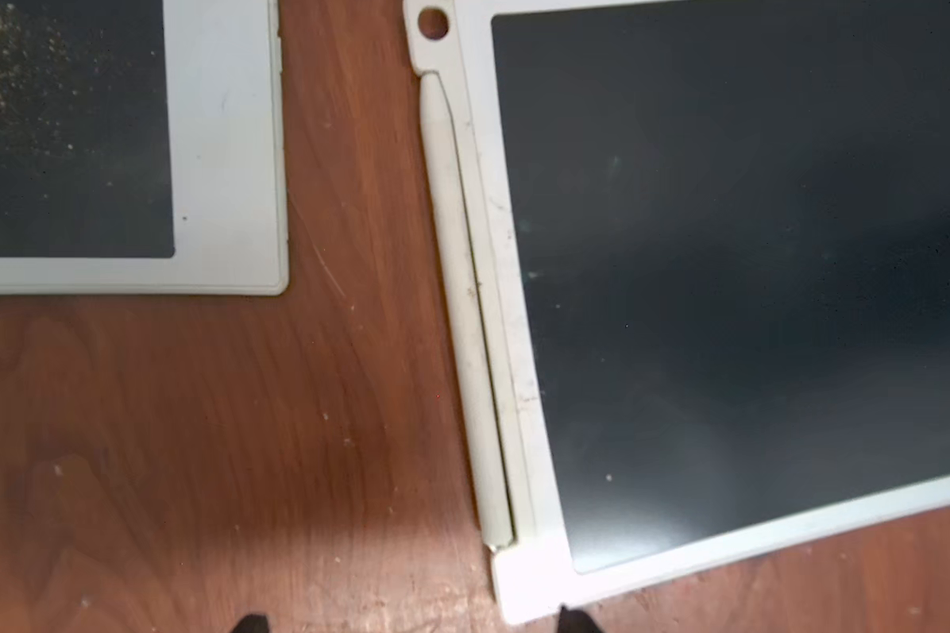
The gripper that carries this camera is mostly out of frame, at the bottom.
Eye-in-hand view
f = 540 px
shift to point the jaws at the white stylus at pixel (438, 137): Right by 0.5 centimeters and up by 6.6 centimeters
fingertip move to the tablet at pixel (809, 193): Right by 11.1 centimeters, up by 5.2 centimeters and forward by 8.9 centimeters
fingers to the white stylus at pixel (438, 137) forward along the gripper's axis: 8.6 centimeters
